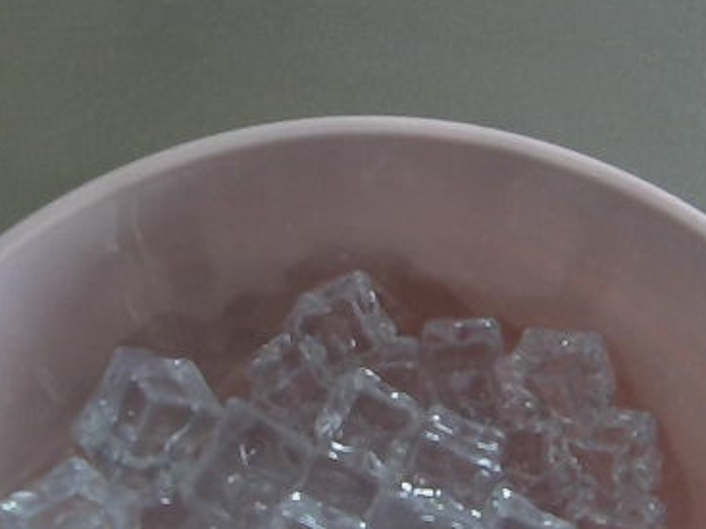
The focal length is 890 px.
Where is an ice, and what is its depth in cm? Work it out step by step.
Location: (458, 349)
Opposite edges: (461, 320), (461, 412)
Span in the image = 412 - 320 = 92 px
Actual span ≈ 2.1 cm
Distance from the camera = focal length × actual span / span in the image = 890 × 2.1 / 92 = 20.3 cm
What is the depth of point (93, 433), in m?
0.201
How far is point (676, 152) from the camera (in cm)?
25.5
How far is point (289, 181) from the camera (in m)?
0.168
